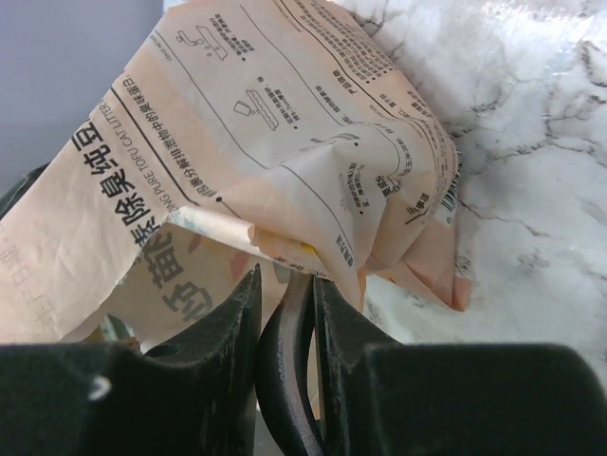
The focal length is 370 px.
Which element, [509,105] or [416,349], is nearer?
[416,349]

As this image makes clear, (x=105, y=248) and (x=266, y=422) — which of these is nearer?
(x=266, y=422)

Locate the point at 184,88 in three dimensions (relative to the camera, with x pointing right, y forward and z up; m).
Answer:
(-0.057, 0.173, 0.066)

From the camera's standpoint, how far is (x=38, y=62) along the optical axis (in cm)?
50.2

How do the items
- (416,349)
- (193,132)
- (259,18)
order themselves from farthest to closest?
(259,18) > (193,132) > (416,349)

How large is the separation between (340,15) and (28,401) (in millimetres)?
249

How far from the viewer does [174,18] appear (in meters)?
0.184

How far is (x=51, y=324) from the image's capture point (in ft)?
0.503

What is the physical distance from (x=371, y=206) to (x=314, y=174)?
0.113ft

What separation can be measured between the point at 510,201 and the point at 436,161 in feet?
0.220

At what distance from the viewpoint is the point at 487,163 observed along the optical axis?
8.79 inches

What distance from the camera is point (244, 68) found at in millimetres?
183

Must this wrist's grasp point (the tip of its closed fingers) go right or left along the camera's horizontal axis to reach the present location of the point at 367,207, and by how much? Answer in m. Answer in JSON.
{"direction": "right", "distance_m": 0.034}

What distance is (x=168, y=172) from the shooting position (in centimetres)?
15.9

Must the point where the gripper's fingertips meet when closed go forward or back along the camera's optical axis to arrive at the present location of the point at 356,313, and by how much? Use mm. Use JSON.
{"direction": "back", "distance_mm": 51}

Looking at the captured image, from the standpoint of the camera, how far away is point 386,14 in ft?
0.847

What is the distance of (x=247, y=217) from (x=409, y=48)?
0.183m

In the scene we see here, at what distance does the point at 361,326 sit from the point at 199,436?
4.3cm

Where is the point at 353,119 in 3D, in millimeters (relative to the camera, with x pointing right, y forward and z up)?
(23, 181, 54)

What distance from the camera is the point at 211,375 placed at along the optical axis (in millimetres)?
65

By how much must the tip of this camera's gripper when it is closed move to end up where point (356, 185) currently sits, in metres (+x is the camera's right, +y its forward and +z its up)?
(0.028, 0.013, 0.039)

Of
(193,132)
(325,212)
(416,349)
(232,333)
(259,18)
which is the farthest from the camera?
(259,18)

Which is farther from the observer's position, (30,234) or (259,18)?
(259,18)

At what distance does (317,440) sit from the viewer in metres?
0.095

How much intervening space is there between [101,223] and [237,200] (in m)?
0.061

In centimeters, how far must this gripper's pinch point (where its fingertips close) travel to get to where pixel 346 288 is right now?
2.3

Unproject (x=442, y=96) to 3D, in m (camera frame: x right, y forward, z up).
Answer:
(0.088, 0.238, 0.086)
